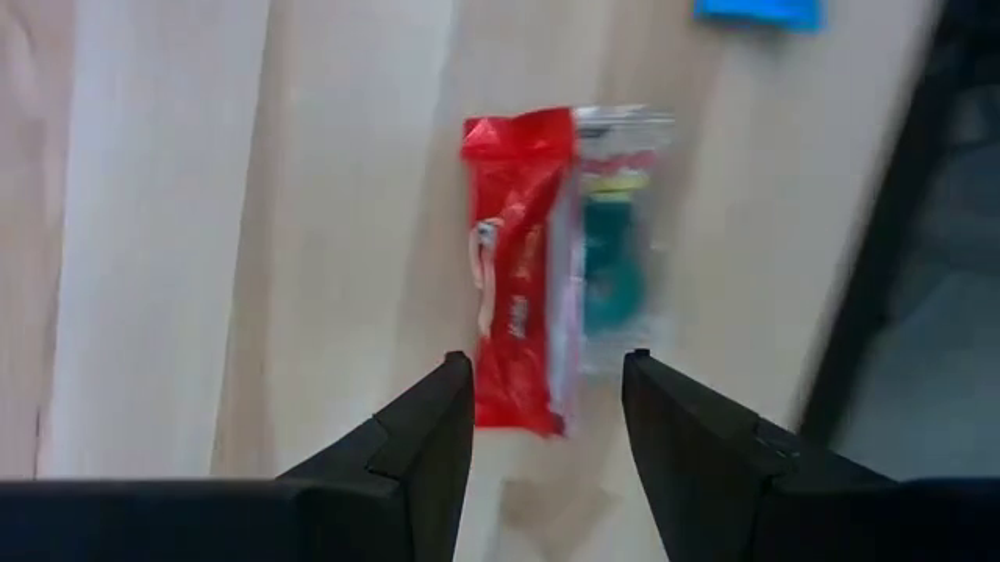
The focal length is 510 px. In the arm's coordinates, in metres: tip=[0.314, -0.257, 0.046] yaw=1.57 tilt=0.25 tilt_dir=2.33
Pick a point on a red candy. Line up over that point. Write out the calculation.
Red candy: at (519, 267)
Spot straight below the gripper: (526, 341)
Gap right in the image: about -0.002 m
Gap up in the image: about 0.020 m
Image right, in the arm's axes = (cos(yaw), sin(yaw)) = (cos(1.57), sin(1.57)) = (0.001, 1.000)
Image up, in the arm's axes = (-sin(yaw), cos(yaw)) = (-1.000, 0.001)
Move = gap right * image right + gap up * image up = -0.002 * (0.001, 1.000) + 0.020 * (-1.000, 0.001) = (-0.020, -0.002) m
Goal = tip + move = (0.314, -0.257) + (-0.020, -0.002) = (0.294, -0.259) m
Length of the move = sqrt((-0.020)^2 + (-0.002)^2) = 0.02010 m
Lined up before the move (within 0.02 m)? 0.02010 >= 0.02, so no
